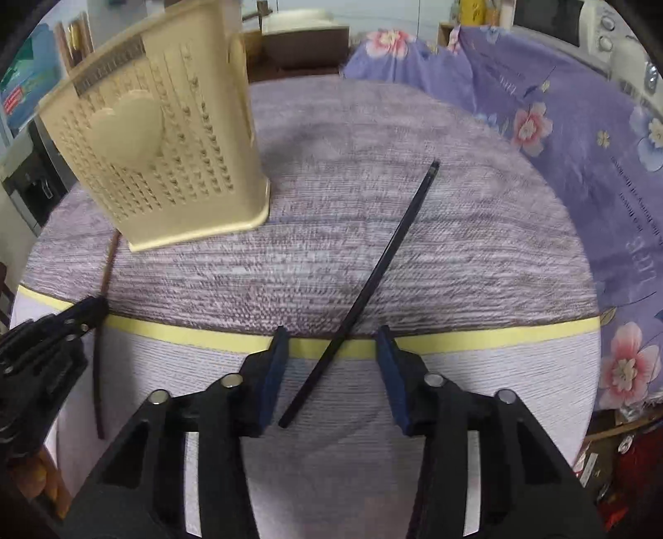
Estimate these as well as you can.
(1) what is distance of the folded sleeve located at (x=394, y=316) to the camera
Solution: I can't spot any folded sleeve.
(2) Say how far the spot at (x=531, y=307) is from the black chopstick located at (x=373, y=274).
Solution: Around 0.110 metres, point to point.
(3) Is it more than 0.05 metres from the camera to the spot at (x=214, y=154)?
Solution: Yes
